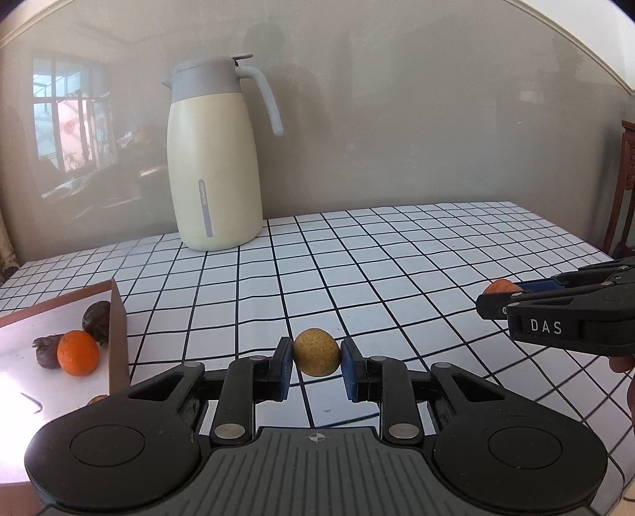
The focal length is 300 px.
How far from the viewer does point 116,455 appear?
0.143 feet

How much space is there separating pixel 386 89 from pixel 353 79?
0.065 metres

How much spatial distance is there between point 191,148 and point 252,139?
90 millimetres

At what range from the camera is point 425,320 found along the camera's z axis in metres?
0.258

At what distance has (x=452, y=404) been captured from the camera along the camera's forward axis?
6.8cm

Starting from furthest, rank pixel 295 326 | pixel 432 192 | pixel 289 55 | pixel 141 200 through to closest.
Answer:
pixel 432 192, pixel 141 200, pixel 289 55, pixel 295 326

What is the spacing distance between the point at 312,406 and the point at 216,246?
27.8cm

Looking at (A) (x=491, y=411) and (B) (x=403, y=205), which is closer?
(A) (x=491, y=411)

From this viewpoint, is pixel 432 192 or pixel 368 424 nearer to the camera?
pixel 368 424

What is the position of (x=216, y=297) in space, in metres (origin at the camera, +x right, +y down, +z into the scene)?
(-0.107, 0.025, 0.302)

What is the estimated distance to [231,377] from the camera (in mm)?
86

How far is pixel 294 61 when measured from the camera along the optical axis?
40.8cm

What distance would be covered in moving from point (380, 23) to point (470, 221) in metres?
0.407

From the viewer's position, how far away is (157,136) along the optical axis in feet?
1.374

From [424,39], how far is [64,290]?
75.8 centimetres

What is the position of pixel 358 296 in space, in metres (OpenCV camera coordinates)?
(0.041, 0.023, 0.297)

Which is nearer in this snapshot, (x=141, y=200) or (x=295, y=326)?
(x=295, y=326)

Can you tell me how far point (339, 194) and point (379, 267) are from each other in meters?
0.239

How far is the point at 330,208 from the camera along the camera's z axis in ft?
1.793

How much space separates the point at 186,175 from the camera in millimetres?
344

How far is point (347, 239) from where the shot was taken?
16.43 inches

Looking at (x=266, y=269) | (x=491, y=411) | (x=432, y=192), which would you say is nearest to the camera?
(x=491, y=411)

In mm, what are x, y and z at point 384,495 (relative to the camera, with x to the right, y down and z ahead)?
(12, 40, 42)
